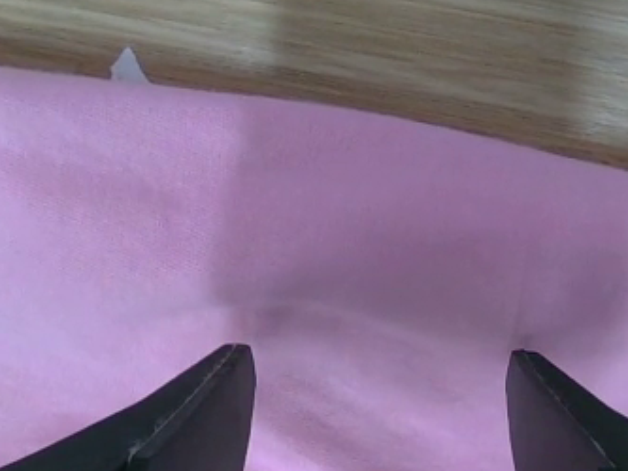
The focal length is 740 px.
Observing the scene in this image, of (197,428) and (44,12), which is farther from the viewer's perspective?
(44,12)

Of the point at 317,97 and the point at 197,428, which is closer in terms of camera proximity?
the point at 197,428

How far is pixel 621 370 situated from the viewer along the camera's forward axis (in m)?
0.148

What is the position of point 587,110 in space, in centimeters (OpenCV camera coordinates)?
(5.6, -2.6, 14.8)

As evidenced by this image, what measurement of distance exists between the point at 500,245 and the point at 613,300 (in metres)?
0.025

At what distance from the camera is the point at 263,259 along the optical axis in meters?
0.155

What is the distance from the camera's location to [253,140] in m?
0.149

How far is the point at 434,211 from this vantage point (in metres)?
0.147

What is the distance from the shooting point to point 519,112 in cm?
15.0

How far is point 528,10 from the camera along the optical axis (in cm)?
14.3

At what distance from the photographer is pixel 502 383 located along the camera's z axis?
157mm

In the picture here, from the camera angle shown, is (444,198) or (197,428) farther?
(444,198)

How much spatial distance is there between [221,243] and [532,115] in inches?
2.73

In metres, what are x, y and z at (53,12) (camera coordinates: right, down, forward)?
(-0.053, -0.045, 0.159)

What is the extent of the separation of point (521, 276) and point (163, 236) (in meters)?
0.074

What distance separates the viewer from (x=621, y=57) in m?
0.143

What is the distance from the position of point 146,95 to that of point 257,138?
0.91 inches

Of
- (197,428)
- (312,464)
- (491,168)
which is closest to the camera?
(197,428)

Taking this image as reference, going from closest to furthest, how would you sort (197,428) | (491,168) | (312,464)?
(197,428), (491,168), (312,464)

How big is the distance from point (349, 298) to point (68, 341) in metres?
0.067

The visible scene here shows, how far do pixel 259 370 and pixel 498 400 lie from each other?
54mm

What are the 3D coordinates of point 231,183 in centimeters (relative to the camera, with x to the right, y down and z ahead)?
(-1.6, -1.0, 15.1)

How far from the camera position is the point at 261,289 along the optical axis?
0.522ft
